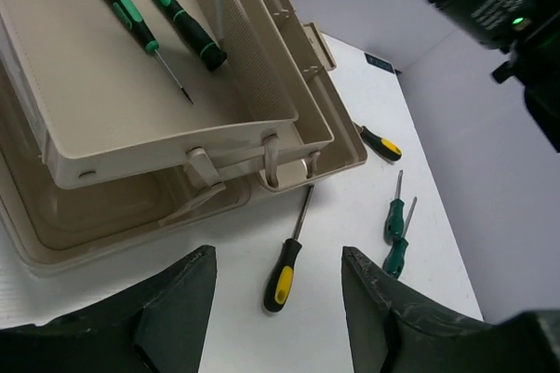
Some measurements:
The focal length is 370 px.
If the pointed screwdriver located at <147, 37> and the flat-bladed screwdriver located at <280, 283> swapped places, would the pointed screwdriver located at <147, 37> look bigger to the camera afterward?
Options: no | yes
no
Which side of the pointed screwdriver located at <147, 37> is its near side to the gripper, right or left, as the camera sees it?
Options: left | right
right
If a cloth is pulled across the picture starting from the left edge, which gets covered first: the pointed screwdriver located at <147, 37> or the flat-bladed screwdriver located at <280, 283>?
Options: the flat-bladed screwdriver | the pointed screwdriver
the pointed screwdriver
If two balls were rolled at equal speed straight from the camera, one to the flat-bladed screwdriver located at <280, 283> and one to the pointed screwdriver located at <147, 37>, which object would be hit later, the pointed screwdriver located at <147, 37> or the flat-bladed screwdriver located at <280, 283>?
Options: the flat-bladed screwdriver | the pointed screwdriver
the flat-bladed screwdriver
